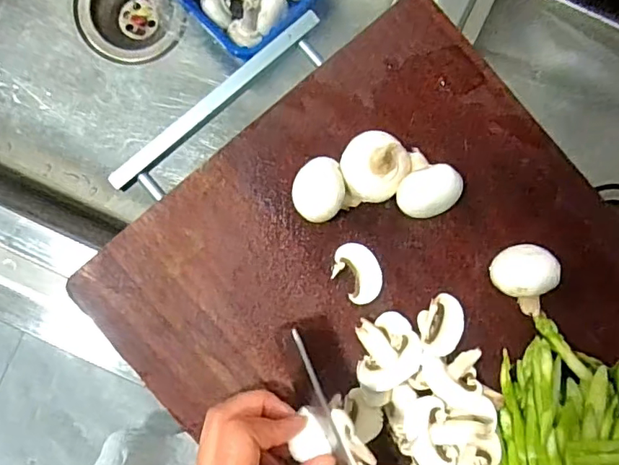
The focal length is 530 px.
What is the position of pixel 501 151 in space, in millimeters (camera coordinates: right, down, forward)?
(116, -48, 321)

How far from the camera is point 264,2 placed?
499mm

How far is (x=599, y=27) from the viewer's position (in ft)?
1.729

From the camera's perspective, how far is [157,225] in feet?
1.025

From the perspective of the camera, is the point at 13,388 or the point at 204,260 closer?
the point at 204,260

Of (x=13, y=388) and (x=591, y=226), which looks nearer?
(x=591, y=226)

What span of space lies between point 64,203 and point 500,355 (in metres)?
0.420

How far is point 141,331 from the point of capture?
1.027ft

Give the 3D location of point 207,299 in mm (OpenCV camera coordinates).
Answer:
(-60, 39, 315)

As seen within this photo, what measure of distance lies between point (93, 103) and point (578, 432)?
0.495 meters

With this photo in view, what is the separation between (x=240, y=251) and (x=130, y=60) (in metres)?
0.318

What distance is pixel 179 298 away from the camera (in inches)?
12.38

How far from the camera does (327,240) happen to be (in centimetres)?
31.9

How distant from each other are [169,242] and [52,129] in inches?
11.57

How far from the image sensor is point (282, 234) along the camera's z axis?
31.8cm

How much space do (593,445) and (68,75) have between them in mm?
538

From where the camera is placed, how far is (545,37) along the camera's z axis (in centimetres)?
53.8

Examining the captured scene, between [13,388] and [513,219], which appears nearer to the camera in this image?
[513,219]

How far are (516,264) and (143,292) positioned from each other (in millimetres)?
215

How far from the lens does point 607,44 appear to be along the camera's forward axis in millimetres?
531

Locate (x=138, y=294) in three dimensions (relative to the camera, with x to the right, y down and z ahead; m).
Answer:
(-0.100, 0.037, 0.313)
